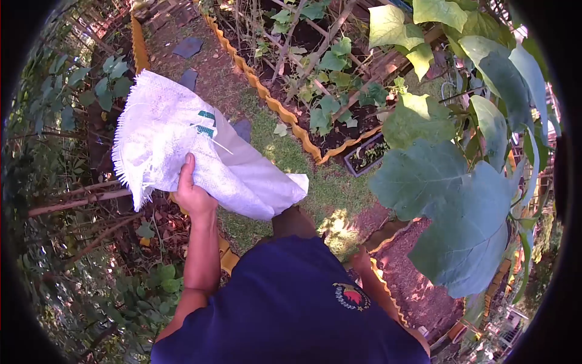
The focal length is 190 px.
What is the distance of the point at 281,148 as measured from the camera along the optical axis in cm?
147.5

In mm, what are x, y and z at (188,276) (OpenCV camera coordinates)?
(-206, 210, 321)

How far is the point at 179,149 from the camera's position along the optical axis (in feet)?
0.80

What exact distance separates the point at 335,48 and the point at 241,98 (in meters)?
1.10

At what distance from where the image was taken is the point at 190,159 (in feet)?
0.90

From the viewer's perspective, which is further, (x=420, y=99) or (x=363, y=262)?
(x=363, y=262)

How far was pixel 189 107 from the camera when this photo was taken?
270 millimetres

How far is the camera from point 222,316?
0.681 ft

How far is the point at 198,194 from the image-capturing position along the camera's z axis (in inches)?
10.77

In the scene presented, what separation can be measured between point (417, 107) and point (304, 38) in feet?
5.21

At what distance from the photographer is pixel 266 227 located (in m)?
1.45

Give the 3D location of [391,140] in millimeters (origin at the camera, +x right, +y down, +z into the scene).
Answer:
(301, -107, 451)

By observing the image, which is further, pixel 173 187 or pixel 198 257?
pixel 198 257

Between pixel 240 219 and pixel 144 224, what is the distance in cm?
80.5

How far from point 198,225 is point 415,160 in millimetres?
397

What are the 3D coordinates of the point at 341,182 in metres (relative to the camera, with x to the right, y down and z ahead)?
(0.468, 0.032, 1.477)

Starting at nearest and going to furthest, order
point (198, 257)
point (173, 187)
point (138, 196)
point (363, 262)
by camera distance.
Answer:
1. point (138, 196)
2. point (173, 187)
3. point (198, 257)
4. point (363, 262)

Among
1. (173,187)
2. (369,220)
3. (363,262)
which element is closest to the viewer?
(173,187)

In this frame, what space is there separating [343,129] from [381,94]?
0.86 metres

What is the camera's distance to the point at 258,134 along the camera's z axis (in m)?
1.48

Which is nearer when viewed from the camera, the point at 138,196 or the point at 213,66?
the point at 138,196

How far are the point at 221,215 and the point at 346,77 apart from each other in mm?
1319

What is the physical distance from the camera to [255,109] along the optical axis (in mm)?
1471
